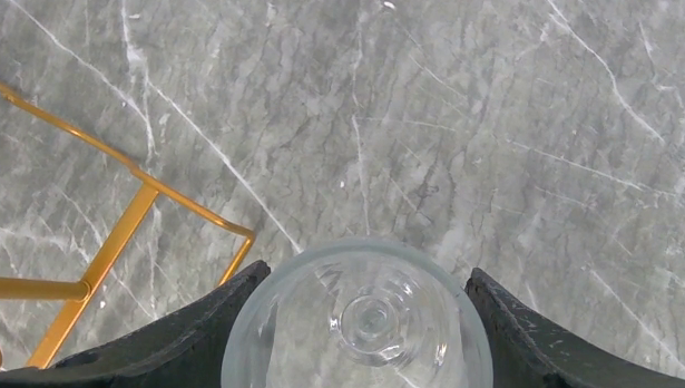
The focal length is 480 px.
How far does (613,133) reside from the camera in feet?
0.955

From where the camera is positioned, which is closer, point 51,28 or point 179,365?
point 179,365

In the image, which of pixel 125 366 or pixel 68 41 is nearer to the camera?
pixel 125 366

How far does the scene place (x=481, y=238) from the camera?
0.966ft

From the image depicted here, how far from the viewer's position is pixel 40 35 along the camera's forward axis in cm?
38.7

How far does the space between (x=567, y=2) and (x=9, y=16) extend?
0.410m

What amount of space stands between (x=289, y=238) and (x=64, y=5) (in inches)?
9.96

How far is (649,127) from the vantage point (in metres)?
0.287

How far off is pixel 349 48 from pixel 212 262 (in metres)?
0.172

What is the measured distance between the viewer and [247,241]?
32.1cm

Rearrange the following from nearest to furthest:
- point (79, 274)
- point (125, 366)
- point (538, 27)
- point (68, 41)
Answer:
point (125, 366) → point (538, 27) → point (79, 274) → point (68, 41)

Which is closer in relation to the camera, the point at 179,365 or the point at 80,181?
the point at 179,365

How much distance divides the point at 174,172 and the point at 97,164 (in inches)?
2.29

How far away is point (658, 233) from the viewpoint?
0.899 ft

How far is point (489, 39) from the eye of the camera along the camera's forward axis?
1.048ft

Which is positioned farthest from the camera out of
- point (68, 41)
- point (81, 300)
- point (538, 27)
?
point (68, 41)

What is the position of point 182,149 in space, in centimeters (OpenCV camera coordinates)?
(-11.0, -3.0, 34.6)

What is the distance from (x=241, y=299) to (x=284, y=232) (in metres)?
0.204

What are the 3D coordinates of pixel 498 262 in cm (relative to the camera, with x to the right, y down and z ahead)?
(9.7, 4.3, 28.9)

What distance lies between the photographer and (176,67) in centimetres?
36.0

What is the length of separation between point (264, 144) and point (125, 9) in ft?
0.506

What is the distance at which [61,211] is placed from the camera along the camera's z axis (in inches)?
13.96

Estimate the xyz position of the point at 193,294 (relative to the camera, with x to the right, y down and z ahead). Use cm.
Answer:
(-9.7, 6.7, 32.4)
